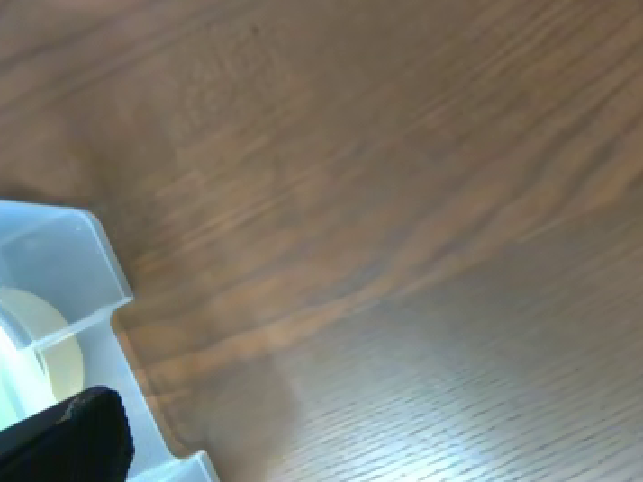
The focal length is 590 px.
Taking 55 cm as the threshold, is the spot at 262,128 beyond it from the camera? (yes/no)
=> no
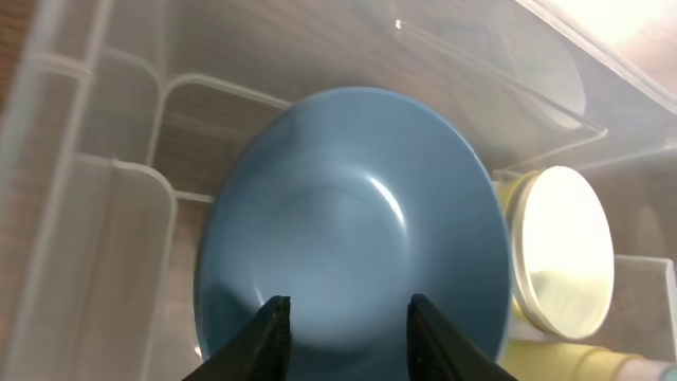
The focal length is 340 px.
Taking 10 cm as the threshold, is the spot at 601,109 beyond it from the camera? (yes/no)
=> yes
